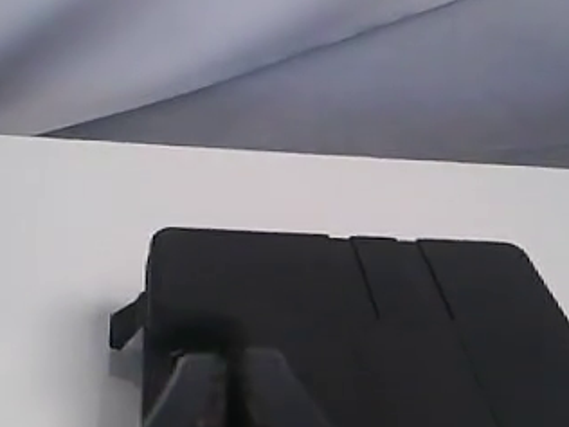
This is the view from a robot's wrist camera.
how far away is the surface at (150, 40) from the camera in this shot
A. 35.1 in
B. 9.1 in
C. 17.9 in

A. 35.1 in

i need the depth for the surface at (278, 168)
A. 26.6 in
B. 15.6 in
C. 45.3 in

A. 26.6 in

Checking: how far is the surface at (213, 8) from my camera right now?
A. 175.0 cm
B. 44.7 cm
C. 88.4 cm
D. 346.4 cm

C. 88.4 cm

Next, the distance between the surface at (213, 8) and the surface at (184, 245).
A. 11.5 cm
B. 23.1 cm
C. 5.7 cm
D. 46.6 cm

D. 46.6 cm

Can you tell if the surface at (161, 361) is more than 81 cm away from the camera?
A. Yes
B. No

B. No

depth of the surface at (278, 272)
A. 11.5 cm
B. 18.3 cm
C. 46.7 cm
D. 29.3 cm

C. 46.7 cm

